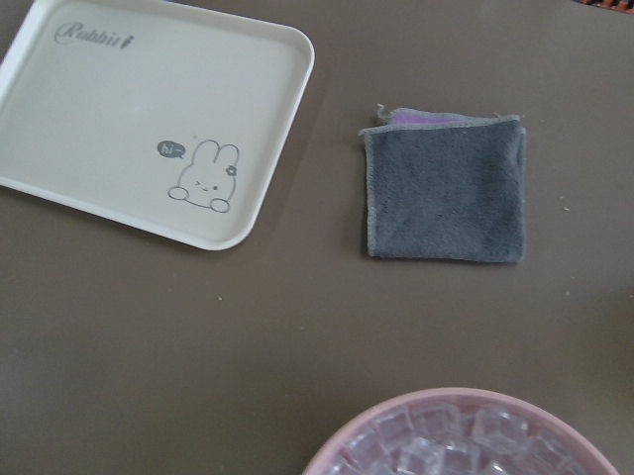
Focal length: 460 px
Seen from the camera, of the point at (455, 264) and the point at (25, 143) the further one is the point at (25, 143).
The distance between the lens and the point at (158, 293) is 39.4 cm.
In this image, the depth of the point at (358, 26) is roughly 43.0 cm.
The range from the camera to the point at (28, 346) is 39.6 cm.
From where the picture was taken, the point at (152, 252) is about 40.3 cm away.
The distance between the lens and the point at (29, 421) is 38.1 cm.
